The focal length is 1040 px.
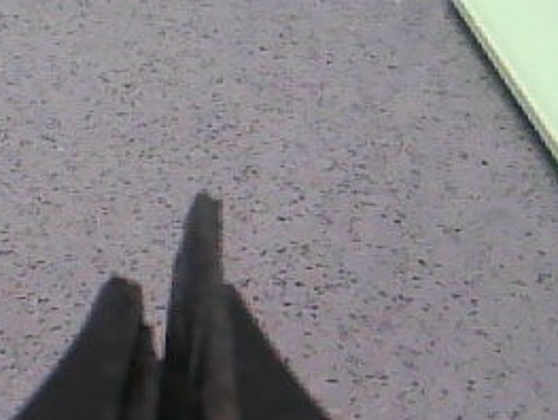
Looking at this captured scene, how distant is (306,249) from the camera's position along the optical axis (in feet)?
1.256

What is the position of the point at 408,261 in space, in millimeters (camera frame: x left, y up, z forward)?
(-46, -18, 386)

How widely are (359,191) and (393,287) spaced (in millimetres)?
52

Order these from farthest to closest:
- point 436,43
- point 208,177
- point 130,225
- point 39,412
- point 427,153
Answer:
point 436,43, point 427,153, point 208,177, point 130,225, point 39,412

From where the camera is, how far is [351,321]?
359 millimetres

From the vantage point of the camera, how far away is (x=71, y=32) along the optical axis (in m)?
0.472

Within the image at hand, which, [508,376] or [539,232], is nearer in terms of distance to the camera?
[508,376]

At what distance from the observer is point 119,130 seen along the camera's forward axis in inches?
16.56

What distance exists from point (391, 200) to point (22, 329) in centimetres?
15.3

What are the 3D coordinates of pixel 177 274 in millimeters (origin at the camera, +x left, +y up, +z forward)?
(13, -8, 135)

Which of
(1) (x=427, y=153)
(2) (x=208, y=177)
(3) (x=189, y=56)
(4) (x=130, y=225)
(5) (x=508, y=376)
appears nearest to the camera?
(5) (x=508, y=376)

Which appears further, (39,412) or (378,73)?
(378,73)

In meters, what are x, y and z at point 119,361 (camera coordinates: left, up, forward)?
(0.015, -0.014, 0.100)

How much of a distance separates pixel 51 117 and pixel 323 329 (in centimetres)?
14.9

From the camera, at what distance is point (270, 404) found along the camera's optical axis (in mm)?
92

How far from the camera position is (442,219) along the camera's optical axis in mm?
406

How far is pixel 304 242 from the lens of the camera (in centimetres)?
38.6

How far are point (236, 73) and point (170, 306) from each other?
34.1 centimetres

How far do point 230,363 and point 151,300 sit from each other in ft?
0.846

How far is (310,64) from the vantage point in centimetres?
47.9

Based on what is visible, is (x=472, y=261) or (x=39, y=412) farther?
(x=472, y=261)

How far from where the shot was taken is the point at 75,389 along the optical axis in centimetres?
9.4

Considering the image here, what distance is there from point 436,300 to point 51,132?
16.3 centimetres
